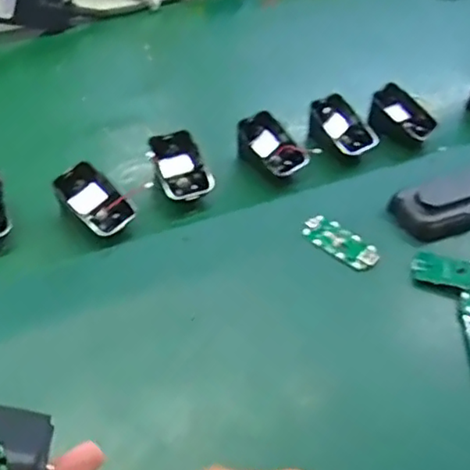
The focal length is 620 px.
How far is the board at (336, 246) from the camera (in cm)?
52.1
